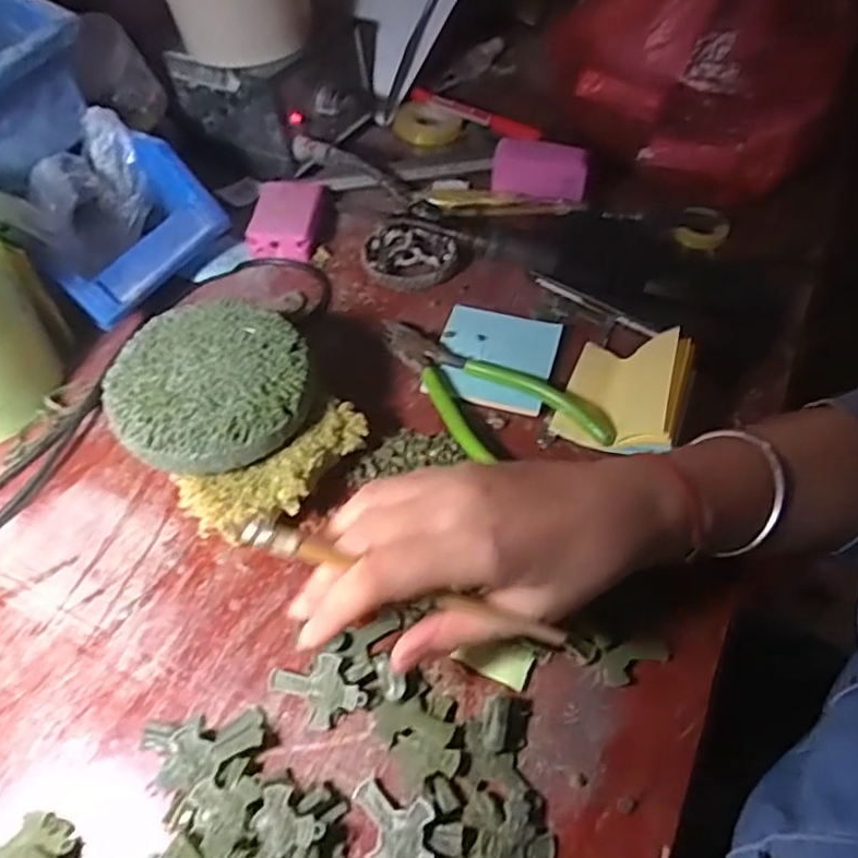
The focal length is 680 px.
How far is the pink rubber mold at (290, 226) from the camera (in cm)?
51.7
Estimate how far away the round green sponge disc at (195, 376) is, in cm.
36.3
